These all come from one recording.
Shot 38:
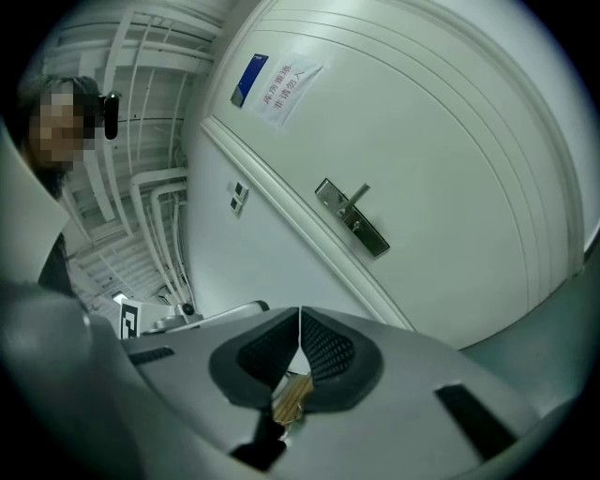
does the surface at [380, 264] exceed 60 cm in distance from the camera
No

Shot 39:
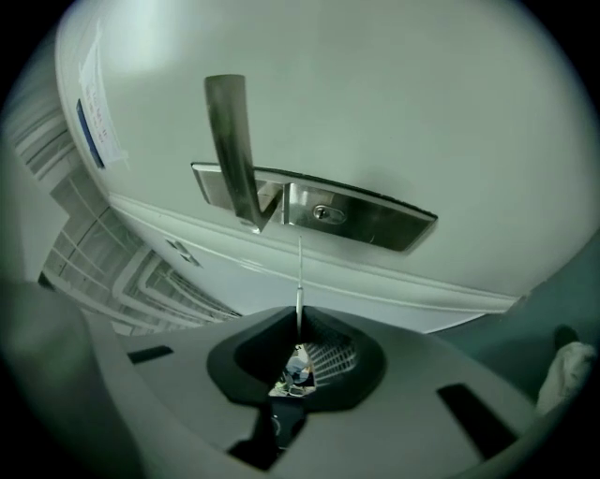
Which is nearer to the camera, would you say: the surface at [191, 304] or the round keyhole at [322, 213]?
round keyhole at [322, 213]

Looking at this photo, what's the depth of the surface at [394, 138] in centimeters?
9.2

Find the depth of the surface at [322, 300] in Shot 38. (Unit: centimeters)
70.8

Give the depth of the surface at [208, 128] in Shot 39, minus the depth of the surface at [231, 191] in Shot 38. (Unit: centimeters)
-65.4

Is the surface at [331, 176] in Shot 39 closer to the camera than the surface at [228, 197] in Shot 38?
Yes

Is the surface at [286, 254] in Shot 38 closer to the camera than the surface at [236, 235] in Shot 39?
No

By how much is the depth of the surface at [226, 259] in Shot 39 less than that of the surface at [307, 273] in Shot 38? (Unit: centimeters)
36.8

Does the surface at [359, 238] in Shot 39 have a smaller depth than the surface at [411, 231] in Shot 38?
Yes

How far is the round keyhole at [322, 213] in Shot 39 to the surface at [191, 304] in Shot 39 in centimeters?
222.8

